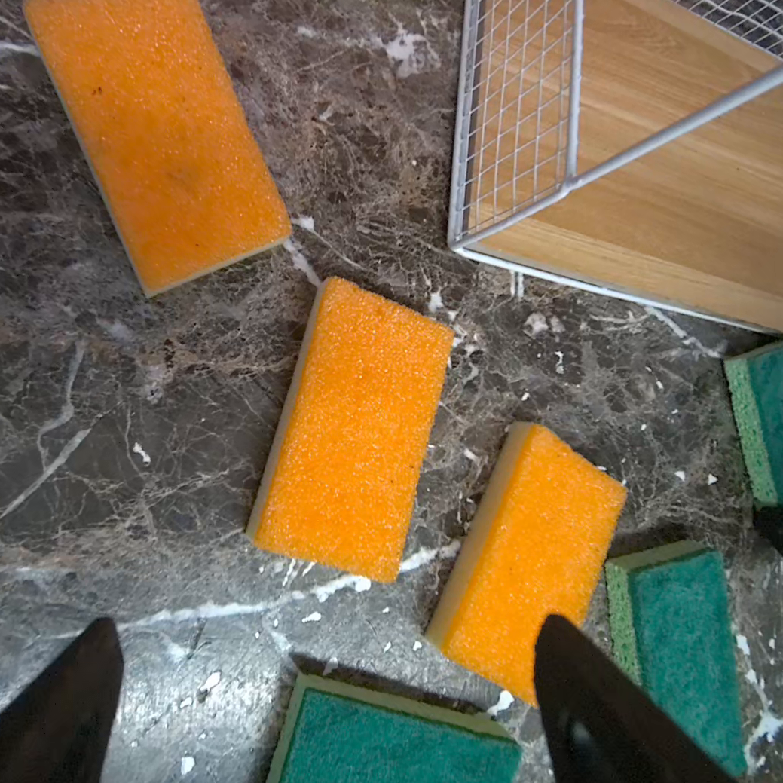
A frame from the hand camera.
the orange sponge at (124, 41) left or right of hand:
left
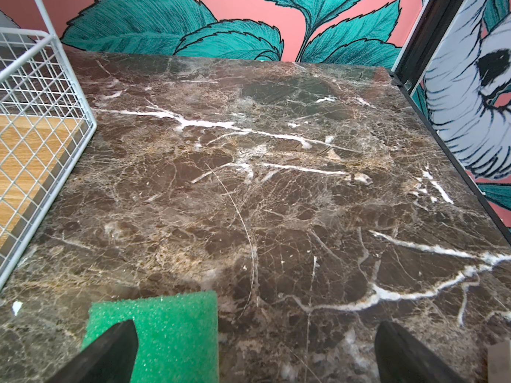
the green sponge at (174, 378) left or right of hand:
left
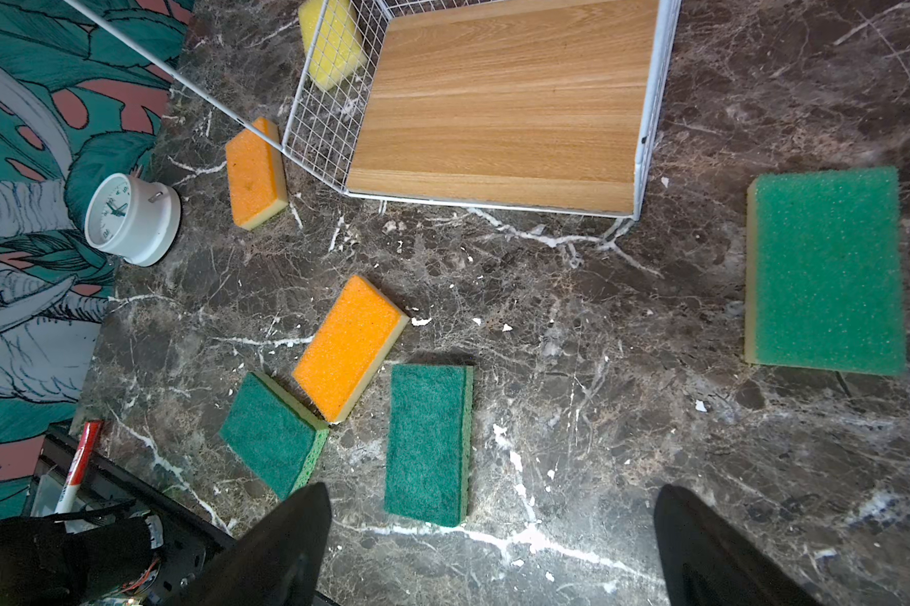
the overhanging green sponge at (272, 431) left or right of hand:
left
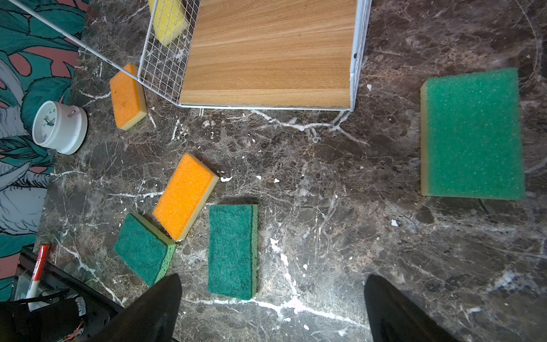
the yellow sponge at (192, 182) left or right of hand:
left
